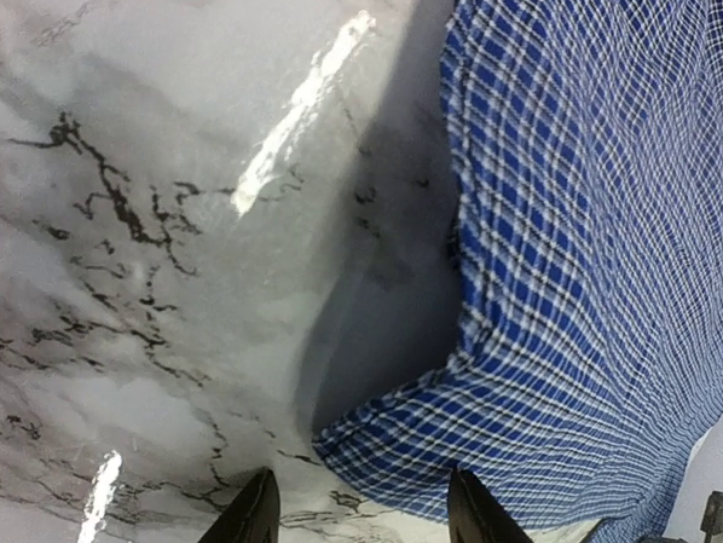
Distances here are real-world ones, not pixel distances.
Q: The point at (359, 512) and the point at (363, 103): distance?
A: about 113 mm
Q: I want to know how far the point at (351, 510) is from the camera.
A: about 109 mm
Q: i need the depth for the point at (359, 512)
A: about 111 mm
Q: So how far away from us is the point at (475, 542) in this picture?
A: about 67 mm
